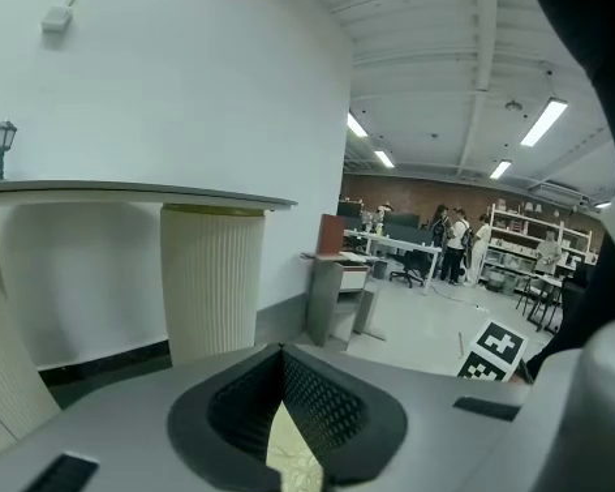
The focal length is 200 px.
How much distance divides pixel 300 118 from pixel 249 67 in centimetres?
45.3

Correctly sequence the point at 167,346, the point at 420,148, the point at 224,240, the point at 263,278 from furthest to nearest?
the point at 420,148 > the point at 263,278 > the point at 167,346 > the point at 224,240

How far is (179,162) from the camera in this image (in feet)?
2.05

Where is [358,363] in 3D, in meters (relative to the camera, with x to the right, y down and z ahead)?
(0.026, 0.056, 0.086)

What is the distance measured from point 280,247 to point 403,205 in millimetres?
5185

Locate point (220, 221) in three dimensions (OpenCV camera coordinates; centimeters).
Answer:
(-18.1, -5.2, 38.2)

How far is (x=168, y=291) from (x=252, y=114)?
0.89m

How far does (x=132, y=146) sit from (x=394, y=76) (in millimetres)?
2871

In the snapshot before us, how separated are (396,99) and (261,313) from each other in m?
3.34

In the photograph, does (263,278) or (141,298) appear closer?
(141,298)

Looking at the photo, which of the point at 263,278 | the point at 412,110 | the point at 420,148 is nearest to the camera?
the point at 263,278

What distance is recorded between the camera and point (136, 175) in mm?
509

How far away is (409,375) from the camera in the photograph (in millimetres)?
72

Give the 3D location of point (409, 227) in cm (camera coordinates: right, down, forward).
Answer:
(169.5, -29.8, 309.4)

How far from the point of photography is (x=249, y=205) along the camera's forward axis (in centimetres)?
36.8

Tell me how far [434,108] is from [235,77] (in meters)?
3.12

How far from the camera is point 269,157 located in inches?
39.18

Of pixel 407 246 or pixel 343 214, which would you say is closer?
pixel 407 246

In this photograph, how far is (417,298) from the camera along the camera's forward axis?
2782mm

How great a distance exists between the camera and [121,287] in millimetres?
528

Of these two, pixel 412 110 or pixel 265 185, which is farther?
pixel 412 110

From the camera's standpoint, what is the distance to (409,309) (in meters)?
2.34

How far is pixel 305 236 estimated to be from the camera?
144.6 centimetres
